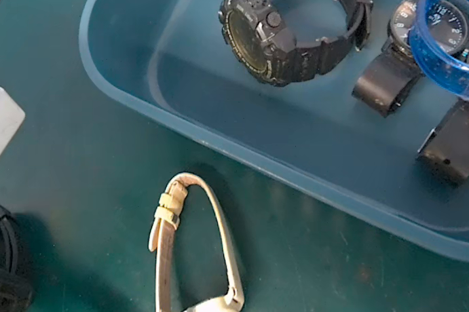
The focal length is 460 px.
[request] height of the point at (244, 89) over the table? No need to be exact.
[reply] Its height is 0 centimeters.
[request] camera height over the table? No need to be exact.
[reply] It's 25 centimeters up.
